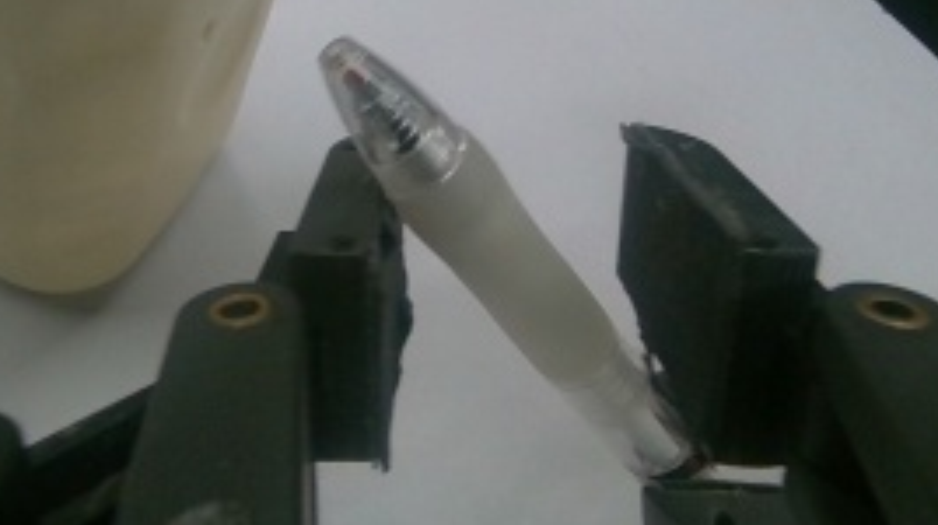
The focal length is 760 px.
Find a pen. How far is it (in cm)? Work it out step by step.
Position in the image: (439, 176)
Opposite edges: (467, 283), (537, 231)
Size in pixels = sqrt((537 - 467)^2 + (283 - 231)^2) = 87 px
Physical size: about 1.0 cm
Distance from the camera = focal length * physical size / size in pixels = 760 * 1.0 / 87 = 8.7 cm
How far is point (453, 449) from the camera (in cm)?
19.7
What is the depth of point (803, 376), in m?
0.078
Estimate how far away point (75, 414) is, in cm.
16.8
